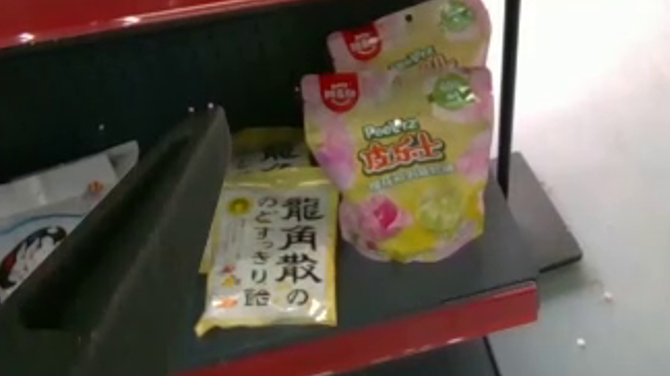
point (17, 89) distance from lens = 31.0 in
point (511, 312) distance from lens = 27.4 in
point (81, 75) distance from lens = 31.0 in
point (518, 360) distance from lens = 49.4 in
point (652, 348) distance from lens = 48.8 in
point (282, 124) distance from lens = 34.5 in
